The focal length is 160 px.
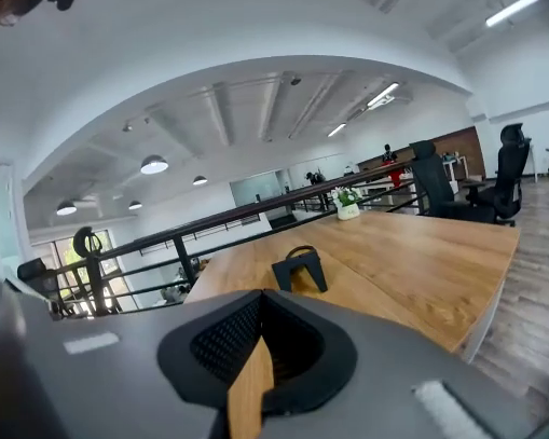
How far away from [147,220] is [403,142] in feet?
29.957

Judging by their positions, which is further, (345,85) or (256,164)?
(256,164)

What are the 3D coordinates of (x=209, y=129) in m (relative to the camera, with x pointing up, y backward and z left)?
(2.757, -4.361, 1.970)

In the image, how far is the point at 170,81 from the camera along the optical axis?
34.79 inches

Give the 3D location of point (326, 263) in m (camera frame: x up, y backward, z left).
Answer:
(-0.145, -0.515, -0.169)

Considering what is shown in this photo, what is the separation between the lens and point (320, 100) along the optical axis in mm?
3973

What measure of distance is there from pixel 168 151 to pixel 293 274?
5.792 m

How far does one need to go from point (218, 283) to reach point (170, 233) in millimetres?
768

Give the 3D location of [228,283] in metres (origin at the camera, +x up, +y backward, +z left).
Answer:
(-0.231, -0.554, 0.165)

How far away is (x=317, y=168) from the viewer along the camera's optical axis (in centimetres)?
604.4

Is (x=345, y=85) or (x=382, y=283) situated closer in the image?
(x=382, y=283)

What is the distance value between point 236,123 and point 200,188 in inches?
110.50

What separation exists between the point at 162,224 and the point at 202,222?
18.955 ft

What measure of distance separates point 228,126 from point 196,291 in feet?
17.437

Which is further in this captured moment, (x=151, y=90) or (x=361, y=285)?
(x=151, y=90)

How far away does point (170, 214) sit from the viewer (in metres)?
5.554

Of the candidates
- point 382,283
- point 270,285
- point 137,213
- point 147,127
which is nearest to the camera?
point 382,283

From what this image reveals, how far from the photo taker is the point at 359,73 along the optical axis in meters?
2.902

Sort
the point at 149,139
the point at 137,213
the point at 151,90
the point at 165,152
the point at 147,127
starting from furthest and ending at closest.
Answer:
the point at 137,213 → the point at 165,152 → the point at 149,139 → the point at 147,127 → the point at 151,90

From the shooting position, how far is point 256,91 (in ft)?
10.889

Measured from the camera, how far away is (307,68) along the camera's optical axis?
1.205 meters

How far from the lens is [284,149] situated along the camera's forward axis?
6.287m

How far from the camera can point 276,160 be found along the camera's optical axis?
6269mm
